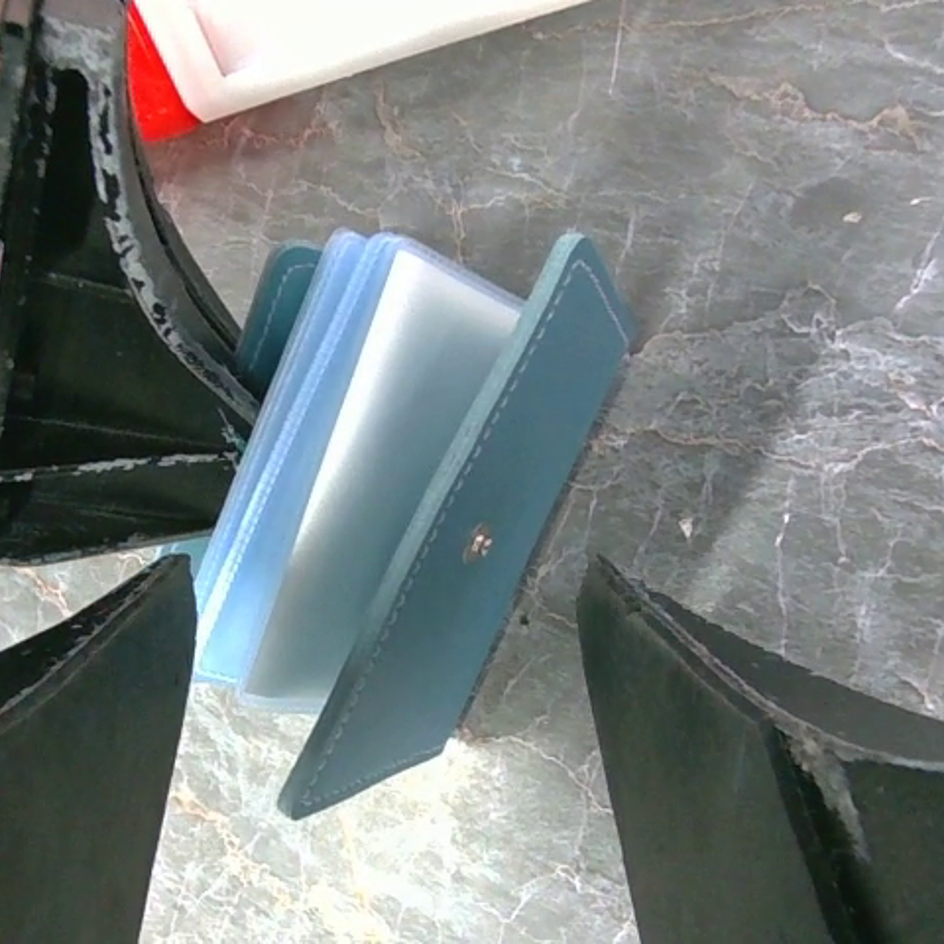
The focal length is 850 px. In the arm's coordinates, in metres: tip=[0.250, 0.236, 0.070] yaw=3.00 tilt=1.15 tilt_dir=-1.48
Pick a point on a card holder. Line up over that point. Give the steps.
Card holder: pixel (443, 382)
Where the gripper would land: (506, 591)
Offset right in the picture ~ 0.005 m, ignoring height (the point only appears left of the landing spot because of the viewpoint)
Offset up in the picture ~ 0.038 m
Picture right, in the arm's axes = (cos(yaw), sin(yaw)) = (cos(3.00), sin(3.00)) = (-0.990, 0.141)
Picture up, in the arm's axes = (-sin(yaw), cos(yaw)) = (-0.141, -0.990)
Move = offset right * picture right + offset up * picture up = 0.005 * (-0.990, 0.141) + 0.038 * (-0.141, -0.990) = (-0.010, -0.037) m
Goal = tip + move = (0.250, 0.236) + (-0.010, -0.037) = (0.240, 0.199) m
Distance to move = sqrt((-0.010)**2 + (-0.037)**2) = 0.038 m
Lined up already (within 0.02 m)? 0.038 >= 0.02, so no
